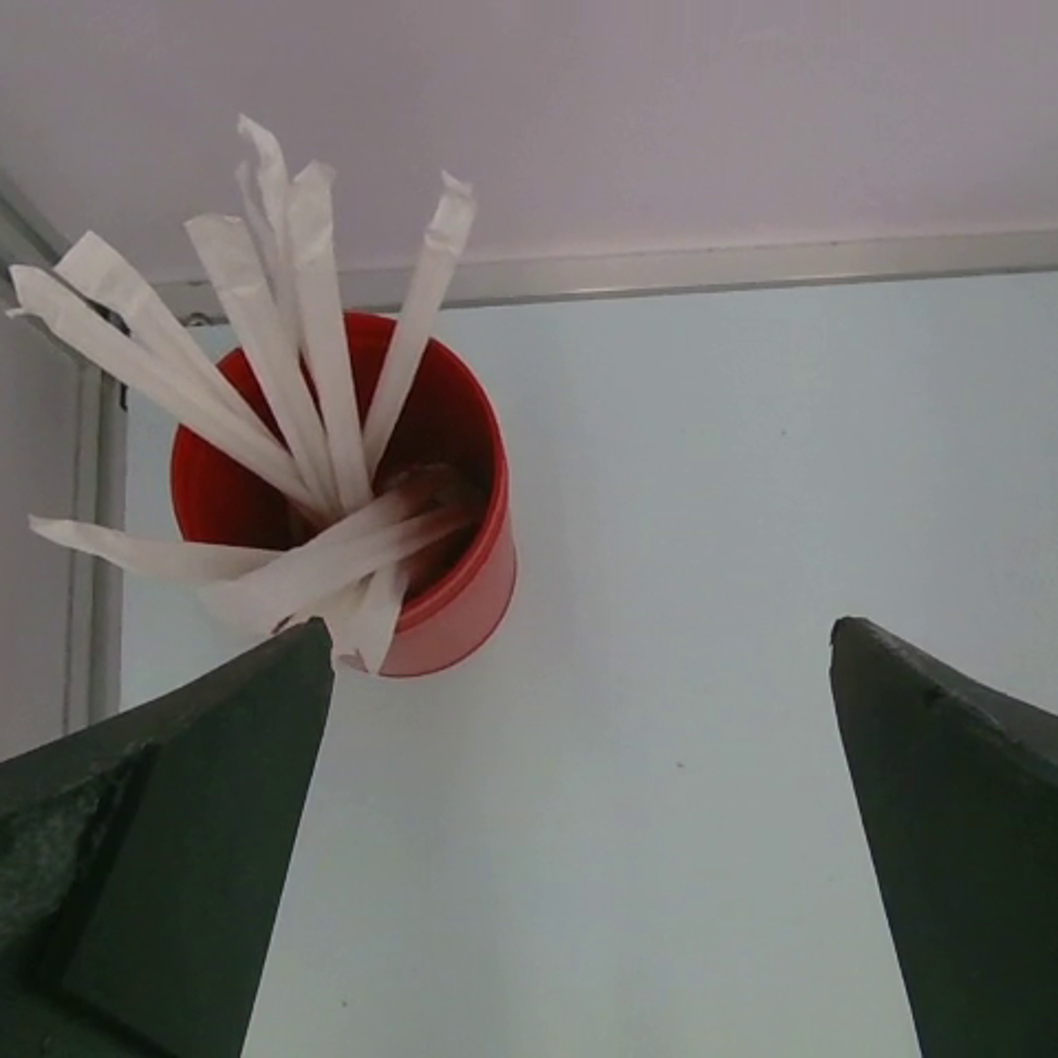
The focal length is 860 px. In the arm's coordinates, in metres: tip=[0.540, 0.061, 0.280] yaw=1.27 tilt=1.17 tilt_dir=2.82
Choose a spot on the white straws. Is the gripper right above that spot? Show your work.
White straws: pixel (294, 329)
Spot straight below the gripper: (563, 734)
Offset right in the image ≈ -0.082 m
Offset up in the image ≈ 0.110 m
Image right, in the arm's axes = (cos(yaw), sin(yaw)) = (cos(1.27), sin(1.27)) = (0.296, 0.955)
Image up, in the arm's axes = (-sin(yaw), cos(yaw)) = (-0.955, 0.296)
Move = offset right × image right + offset up × image up = -0.082 × (0.296, 0.955) + 0.110 × (-0.955, 0.296) = (-0.129, -0.046) m
Target = tip + move = (0.540, 0.061) + (-0.129, -0.046) = (0.411, 0.015) m
Distance to move = √((-0.129)² + (-0.046)²) = 0.137 m
Lined up (within 0.02 m)? 0.137 ≥ 0.02, so no
